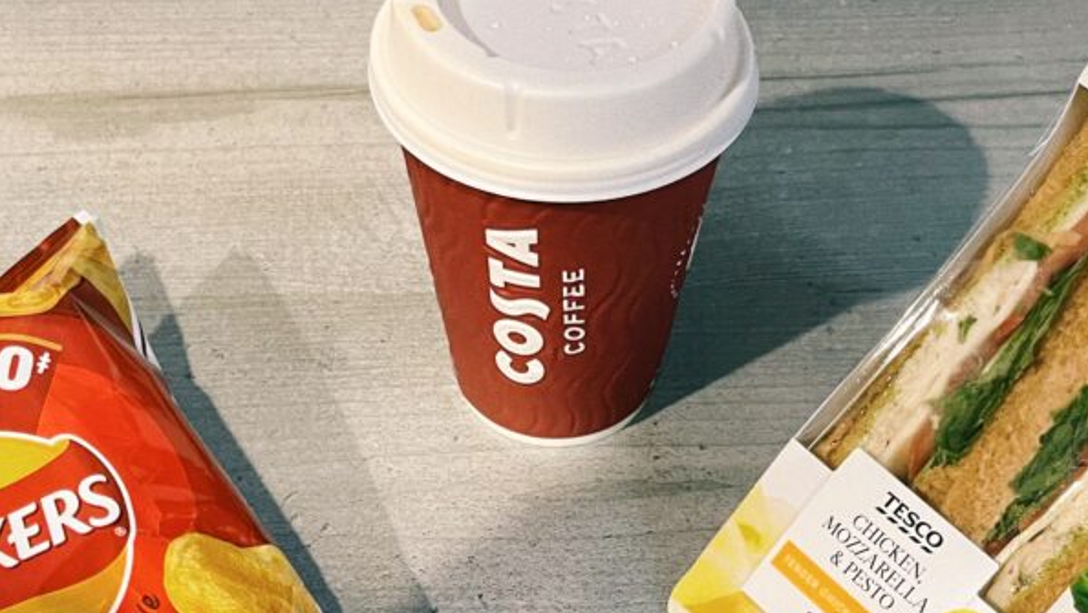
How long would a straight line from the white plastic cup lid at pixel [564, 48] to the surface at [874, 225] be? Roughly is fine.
Roughly 20 cm in a straight line.

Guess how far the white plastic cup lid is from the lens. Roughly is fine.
Depth: 37 cm.

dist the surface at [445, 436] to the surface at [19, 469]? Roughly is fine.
Around 13 cm.

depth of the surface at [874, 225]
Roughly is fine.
53 cm, roughly.

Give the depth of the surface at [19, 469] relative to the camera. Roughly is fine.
I'd estimate 39 cm.

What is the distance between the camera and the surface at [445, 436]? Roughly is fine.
Estimated at 48 cm.

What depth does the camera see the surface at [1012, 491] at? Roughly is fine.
Around 39 cm.

